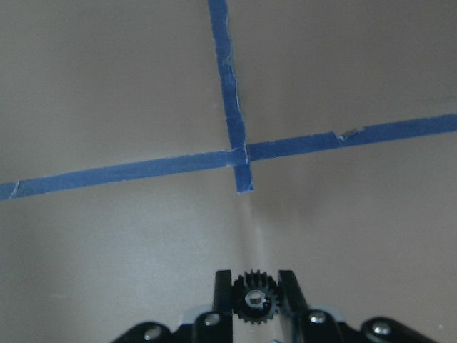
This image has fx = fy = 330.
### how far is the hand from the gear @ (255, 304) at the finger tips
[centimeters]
Distance is 1.7 centimeters.

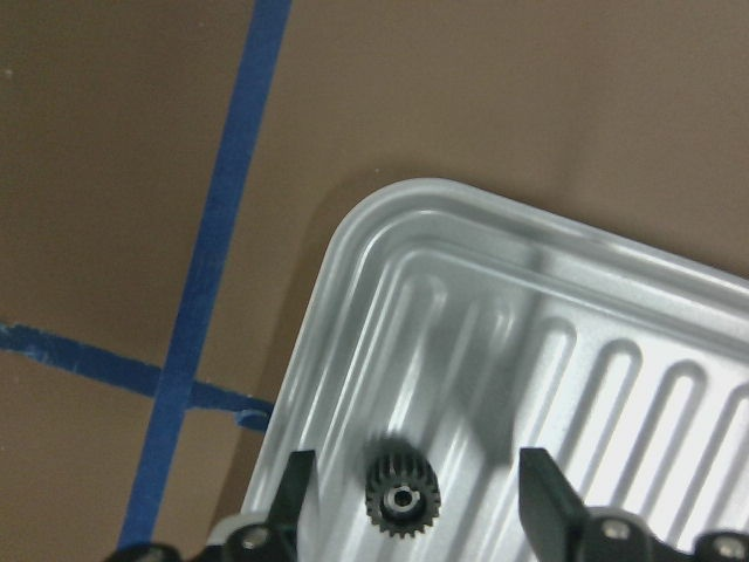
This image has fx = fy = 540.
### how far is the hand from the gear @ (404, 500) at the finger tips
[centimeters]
Distance is 0.8 centimeters.

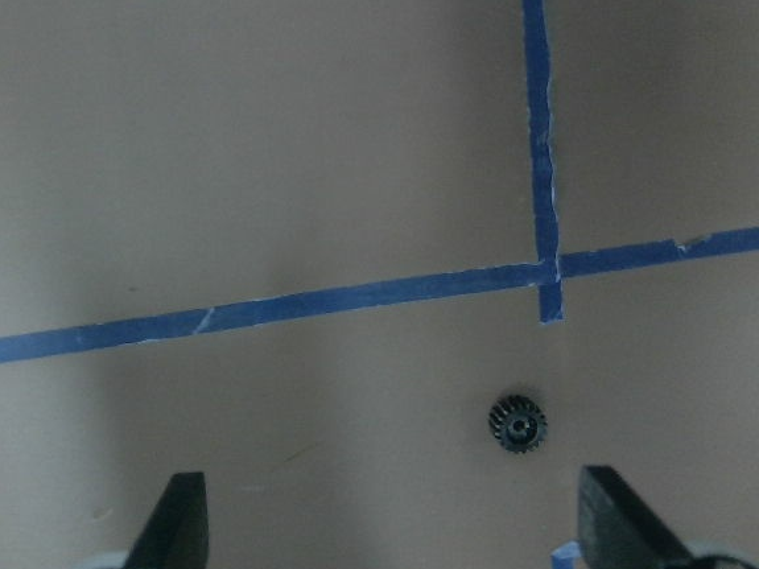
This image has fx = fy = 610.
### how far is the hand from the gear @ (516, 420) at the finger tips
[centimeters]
Distance is 11.2 centimeters.

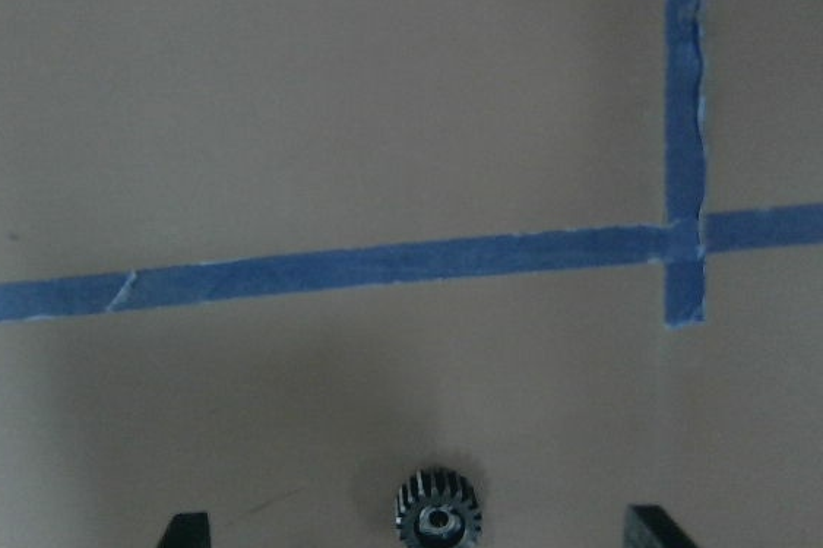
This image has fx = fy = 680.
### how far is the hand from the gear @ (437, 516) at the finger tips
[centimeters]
Distance is 1.7 centimeters.

